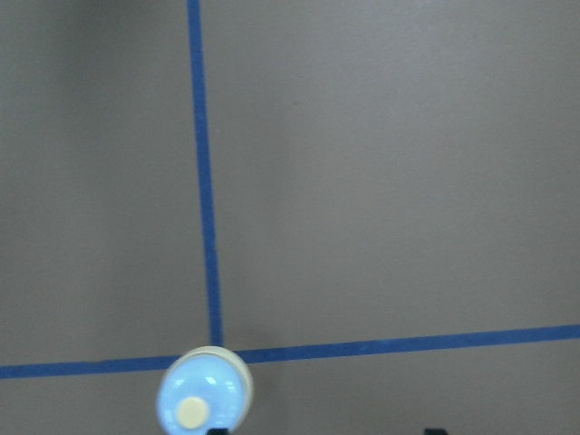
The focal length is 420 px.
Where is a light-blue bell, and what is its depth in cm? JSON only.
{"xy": [206, 390], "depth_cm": 27.5}
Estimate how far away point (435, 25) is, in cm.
31.3
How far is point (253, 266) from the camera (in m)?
0.31
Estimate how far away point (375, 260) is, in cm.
30.8
